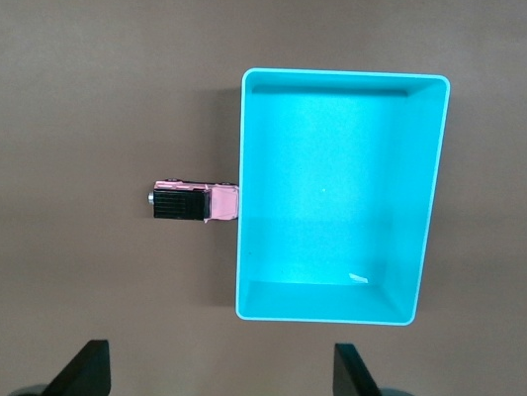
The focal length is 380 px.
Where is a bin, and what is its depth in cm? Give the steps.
Position in the image: (338, 190)
Edge pixels: (241, 193), (432, 200)
Size in pixels = √((432 − 241)² + (200 − 193)²) = 191 px
True size ≈ 26.4 cm
Depth = focal length × true size ÷ size in pixels = 380 × 26.4 ÷ 191 = 52.5 cm
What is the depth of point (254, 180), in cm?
58.1
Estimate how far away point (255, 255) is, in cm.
60.9
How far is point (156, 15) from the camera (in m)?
0.53
